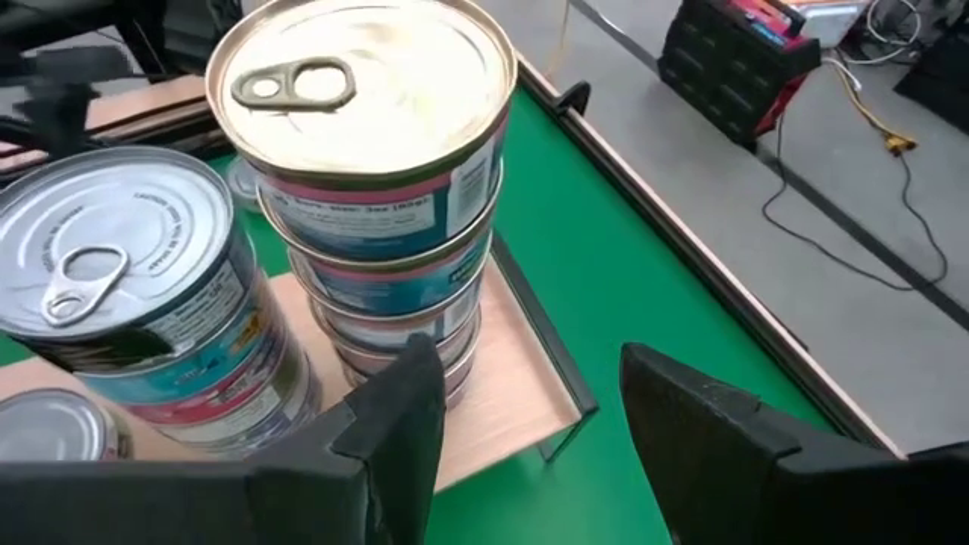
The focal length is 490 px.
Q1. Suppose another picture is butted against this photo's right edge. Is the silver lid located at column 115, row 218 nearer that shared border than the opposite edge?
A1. No.

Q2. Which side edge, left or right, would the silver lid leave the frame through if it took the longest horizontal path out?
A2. Right.

